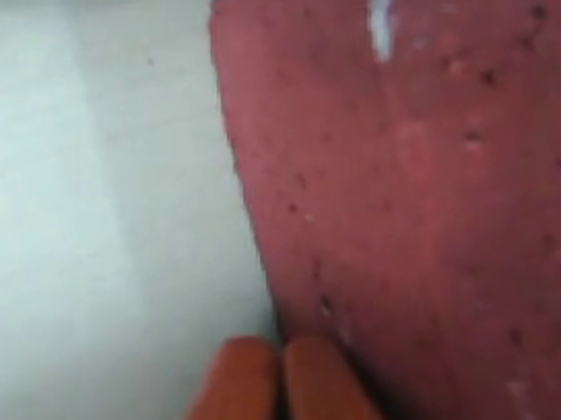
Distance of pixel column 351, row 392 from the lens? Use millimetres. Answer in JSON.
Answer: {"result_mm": 102}
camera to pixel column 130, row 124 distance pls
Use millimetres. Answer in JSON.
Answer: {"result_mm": 126}
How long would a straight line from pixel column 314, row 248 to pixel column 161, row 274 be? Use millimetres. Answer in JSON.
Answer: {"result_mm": 25}
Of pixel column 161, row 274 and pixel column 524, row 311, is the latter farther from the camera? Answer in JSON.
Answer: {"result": false}
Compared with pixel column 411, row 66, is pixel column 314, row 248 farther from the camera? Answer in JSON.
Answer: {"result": true}
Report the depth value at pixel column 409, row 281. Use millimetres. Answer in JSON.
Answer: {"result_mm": 95}
